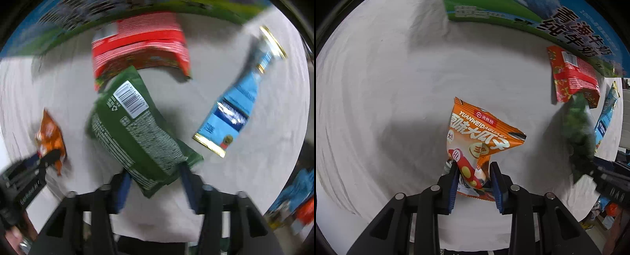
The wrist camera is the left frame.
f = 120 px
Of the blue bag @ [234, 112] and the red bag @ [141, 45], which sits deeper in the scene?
The blue bag.
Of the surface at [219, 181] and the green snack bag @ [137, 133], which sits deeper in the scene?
The surface at [219, 181].
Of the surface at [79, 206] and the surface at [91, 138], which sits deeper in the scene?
The surface at [91, 138].
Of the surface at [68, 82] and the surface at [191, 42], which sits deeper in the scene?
The surface at [68, 82].
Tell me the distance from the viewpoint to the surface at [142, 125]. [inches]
3.5 inches.
